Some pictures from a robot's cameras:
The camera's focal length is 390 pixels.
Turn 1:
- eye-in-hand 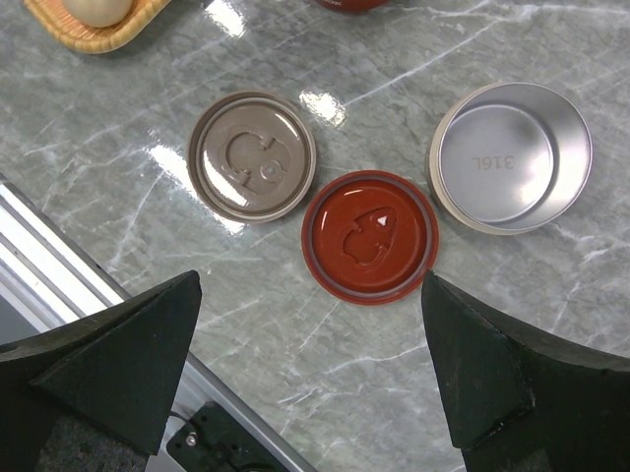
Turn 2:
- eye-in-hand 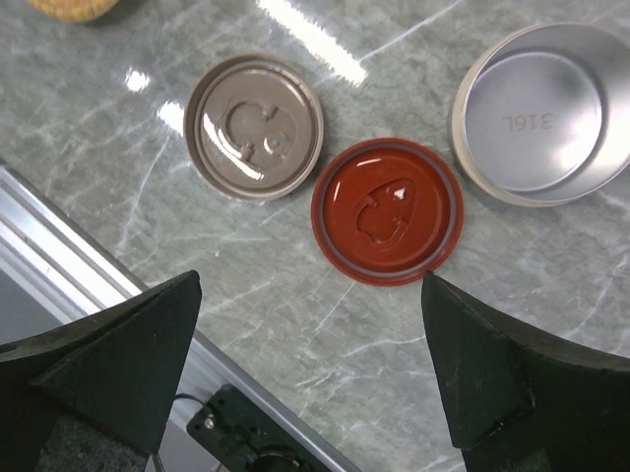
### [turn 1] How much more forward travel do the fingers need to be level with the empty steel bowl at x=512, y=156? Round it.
around 18 centimeters

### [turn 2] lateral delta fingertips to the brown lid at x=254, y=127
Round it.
5 centimeters left

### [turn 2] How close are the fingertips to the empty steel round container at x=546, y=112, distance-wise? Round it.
around 24 centimeters

